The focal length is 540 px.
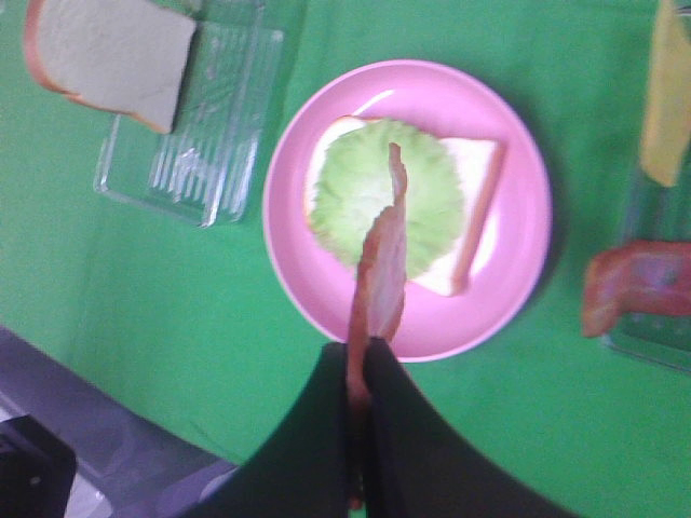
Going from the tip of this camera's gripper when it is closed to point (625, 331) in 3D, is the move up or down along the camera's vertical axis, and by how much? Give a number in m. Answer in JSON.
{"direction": "down", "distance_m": 0.024}

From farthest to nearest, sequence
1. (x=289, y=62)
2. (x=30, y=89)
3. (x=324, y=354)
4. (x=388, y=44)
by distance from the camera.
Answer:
1. (x=30, y=89)
2. (x=289, y=62)
3. (x=388, y=44)
4. (x=324, y=354)

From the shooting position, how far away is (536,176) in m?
0.331

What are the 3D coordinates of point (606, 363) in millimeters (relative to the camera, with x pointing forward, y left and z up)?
(331, -159, -76)

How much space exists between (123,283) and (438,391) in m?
0.326

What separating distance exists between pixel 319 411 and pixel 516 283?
0.903 ft

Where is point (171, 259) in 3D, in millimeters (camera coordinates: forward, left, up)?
(501, 161, -19)

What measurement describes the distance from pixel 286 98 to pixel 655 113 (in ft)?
0.906

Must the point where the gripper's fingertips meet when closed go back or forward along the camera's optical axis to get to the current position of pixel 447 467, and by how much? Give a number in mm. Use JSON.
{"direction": "back", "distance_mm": 50}

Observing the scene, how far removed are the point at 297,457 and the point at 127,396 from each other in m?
0.505

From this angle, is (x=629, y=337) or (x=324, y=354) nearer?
(x=324, y=354)

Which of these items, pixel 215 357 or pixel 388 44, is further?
pixel 215 357

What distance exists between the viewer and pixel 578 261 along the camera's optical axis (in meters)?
0.341

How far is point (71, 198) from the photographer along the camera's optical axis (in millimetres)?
569

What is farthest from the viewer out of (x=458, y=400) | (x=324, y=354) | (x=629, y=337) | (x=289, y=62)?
(x=289, y=62)

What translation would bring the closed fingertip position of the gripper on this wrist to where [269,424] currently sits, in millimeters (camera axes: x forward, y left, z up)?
(323, 62, -121)

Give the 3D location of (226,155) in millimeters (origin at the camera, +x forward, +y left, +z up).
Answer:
(471, 104, 72)

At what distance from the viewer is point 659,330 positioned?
0.317 meters

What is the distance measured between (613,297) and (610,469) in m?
0.120

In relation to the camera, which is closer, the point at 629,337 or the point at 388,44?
the point at 629,337

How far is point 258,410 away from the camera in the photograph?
17.67 inches

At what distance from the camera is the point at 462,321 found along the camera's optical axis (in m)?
0.361

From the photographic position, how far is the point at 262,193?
45.5cm

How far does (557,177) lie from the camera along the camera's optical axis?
0.349 meters

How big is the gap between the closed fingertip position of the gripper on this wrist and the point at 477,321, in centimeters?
25.0

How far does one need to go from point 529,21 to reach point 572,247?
0.507ft

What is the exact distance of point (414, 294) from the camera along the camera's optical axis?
0.385 metres
